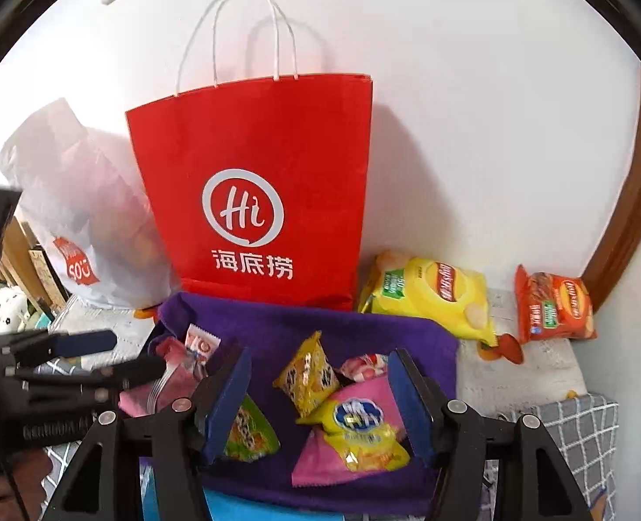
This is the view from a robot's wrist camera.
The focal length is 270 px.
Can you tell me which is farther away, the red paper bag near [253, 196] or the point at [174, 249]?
It's the point at [174, 249].
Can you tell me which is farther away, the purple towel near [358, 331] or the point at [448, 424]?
It's the purple towel near [358, 331].
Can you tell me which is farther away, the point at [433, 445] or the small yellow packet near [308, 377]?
It's the small yellow packet near [308, 377].
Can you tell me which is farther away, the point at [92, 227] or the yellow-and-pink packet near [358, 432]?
It's the point at [92, 227].
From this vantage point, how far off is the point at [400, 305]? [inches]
Roughly 12.0 in.
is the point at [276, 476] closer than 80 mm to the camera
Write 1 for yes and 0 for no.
0
